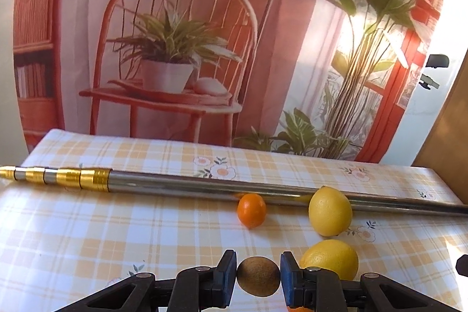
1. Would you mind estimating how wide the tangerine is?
My estimate is 35 millimeters.
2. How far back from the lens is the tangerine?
Around 306 millimeters.
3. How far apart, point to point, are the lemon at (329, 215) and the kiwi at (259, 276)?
That's roughly 197 millimeters.
